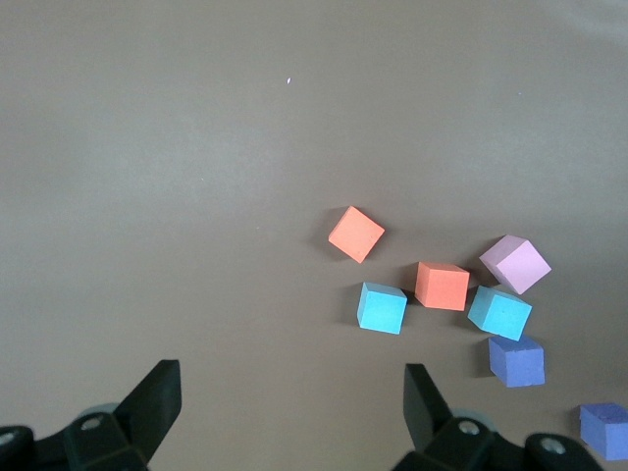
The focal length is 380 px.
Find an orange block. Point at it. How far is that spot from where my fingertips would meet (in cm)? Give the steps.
Where the fingertips would meet: pixel (293, 383), depth: about 16.4 cm
Orange block: pixel (356, 233), depth: about 56.3 cm
Ahead = object depth - fingertip depth = 56.3 - 16.4 = 39.9 cm
Right of the fingertips: about 6.9 cm
Down from the fingertips: about -7.2 cm
Distance = sqrt(ahead^2 + right^2 + down^2) = sqrt(39.9^2 + 6.9^2 + (-7.2)^2) = 41.1 cm
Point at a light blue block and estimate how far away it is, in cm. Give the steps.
Pixel: (383, 303)
Edges: (360, 304), (403, 312)
Size in pixels = sqrt((403 - 360)^2 + (312 - 304)^2) = 44 px
Actual size: about 6.7 cm
Distance from the camera = focal length * actual size / size in pixels = 380 * 6.7 / 44 = 57.9 cm
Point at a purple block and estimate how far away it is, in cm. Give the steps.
Pixel: (513, 259)
Edges: (498, 242), (533, 284)
Size in pixels = sqrt((533 - 498)^2 + (284 - 242)^2) = 55 px
Actual size: about 8.0 cm
Distance from the camera = focal length * actual size / size in pixels = 380 * 8.0 / 55 = 55.3 cm
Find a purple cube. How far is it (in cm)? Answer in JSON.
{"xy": [602, 421], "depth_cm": 60.1}
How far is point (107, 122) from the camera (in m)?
0.605
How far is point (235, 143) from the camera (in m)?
0.606
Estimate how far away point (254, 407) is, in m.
0.662
